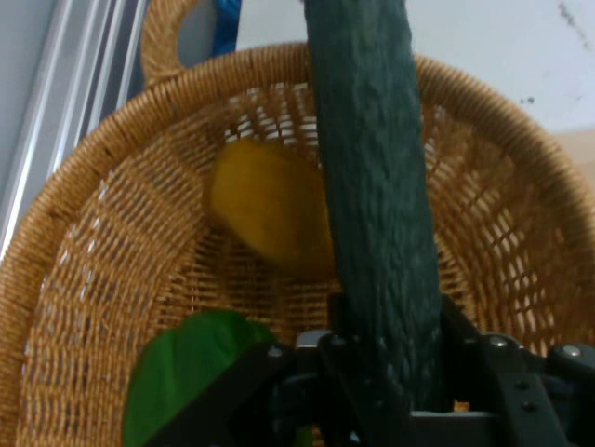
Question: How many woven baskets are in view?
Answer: Just one

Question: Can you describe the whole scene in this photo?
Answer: A black gripper holds a long, dark green, cucumber-like vegetable over a round woven wicker basket. Inside the basket are a yellowish-brown rounded item and a shiny green item that looks like a pepper. The basket sits on a light surface, with silvery metal rails at the upper left.

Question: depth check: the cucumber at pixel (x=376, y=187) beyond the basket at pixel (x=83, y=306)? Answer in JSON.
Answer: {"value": false}

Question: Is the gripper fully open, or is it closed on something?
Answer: It is closed around an object it is holding.

